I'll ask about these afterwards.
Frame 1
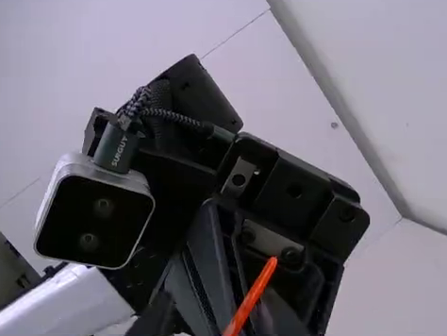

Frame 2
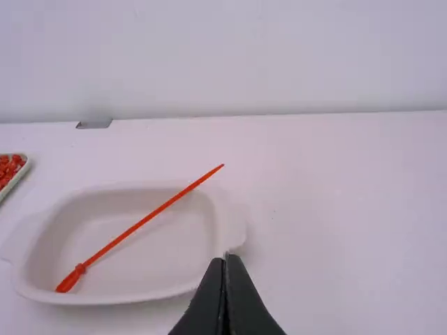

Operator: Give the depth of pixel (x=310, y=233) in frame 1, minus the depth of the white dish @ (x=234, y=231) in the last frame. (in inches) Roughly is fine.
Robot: -5 inches
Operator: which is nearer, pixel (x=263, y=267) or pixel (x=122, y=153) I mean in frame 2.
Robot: pixel (x=263, y=267)
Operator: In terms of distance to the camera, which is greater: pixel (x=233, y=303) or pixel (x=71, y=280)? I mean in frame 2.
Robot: pixel (x=71, y=280)
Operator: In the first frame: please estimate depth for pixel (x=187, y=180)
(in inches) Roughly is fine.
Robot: 7 inches
